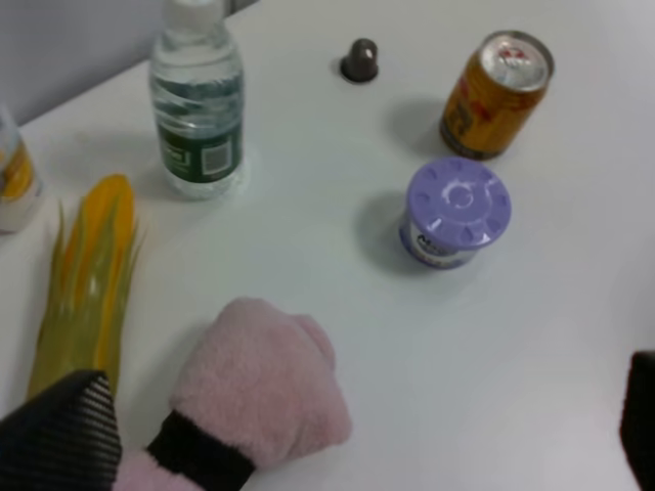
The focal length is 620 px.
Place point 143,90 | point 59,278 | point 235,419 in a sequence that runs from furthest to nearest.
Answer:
point 143,90 → point 59,278 → point 235,419

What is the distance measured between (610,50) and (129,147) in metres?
0.462

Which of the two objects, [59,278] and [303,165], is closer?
[59,278]

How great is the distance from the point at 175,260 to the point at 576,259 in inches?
12.10

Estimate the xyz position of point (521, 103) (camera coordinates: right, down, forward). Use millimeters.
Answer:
(139, -107, 460)

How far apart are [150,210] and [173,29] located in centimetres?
14.3

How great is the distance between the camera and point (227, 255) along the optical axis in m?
0.433

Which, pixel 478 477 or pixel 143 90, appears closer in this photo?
pixel 478 477

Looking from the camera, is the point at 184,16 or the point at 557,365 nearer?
the point at 184,16

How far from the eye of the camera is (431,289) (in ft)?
1.495

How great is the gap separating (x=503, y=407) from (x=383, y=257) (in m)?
0.133

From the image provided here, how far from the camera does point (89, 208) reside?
385 millimetres

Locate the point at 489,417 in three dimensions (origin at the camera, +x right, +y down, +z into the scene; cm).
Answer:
(10.4, 11.2, 41.4)

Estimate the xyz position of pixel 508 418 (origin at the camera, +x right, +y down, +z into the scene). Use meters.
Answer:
(0.117, 0.113, 0.415)

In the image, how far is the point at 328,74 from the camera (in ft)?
1.796

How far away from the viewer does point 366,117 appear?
0.532 metres

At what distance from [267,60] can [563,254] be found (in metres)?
0.295

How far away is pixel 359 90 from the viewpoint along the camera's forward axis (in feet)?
1.785

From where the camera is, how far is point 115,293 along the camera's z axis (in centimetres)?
37.9

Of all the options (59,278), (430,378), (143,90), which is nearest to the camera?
(59,278)

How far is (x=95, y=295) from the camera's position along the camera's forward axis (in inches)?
14.36

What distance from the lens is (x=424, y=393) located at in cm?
41.2

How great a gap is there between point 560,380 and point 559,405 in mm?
19
